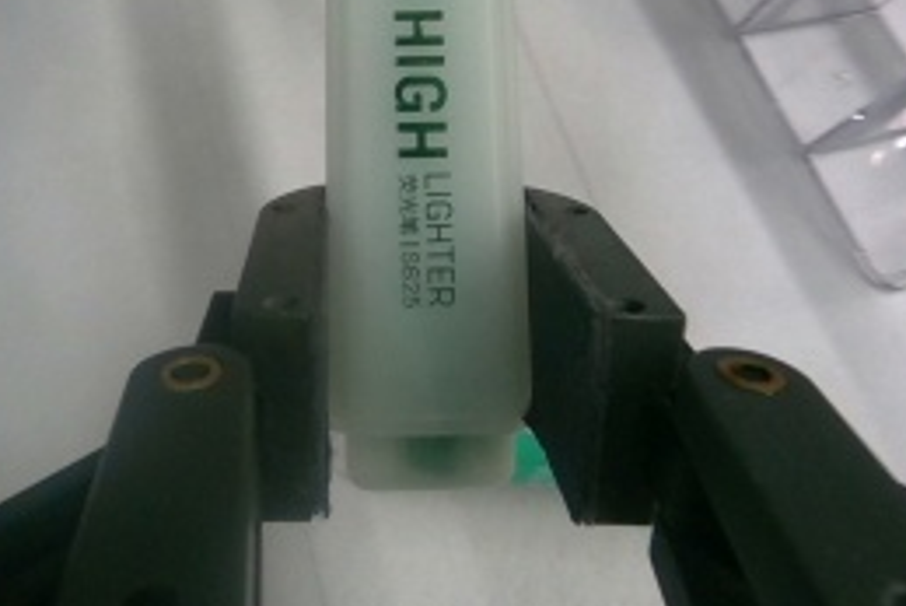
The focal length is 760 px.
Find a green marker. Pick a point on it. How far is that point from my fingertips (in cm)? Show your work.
Where the fingertips would meet: pixel (415, 253), depth ≈ 11.2 cm
Green marker: pixel (425, 246), depth ≈ 8.4 cm
Forward = object depth - fingertip depth = 8.4 - 11.2 = -2.8 cm
Right of the fingertips ≈ -0.1 cm
Down from the fingertips ≈ -0.2 cm
Distance = sqrt(forward^2 + right^2 + down^2) = sqrt((-2.8)^2 + (-0.1)^2 + (-0.2)^2) = 2.8 cm
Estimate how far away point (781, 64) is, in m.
0.223
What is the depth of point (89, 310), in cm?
16.4
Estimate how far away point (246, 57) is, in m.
0.196
